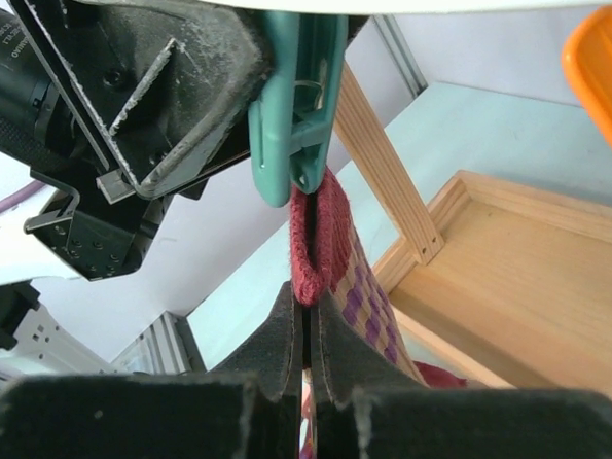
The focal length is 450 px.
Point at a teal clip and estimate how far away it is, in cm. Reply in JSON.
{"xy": [291, 112], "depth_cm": 10.3}
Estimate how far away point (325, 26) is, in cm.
9.7
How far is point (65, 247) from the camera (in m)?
0.281
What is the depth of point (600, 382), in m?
0.415
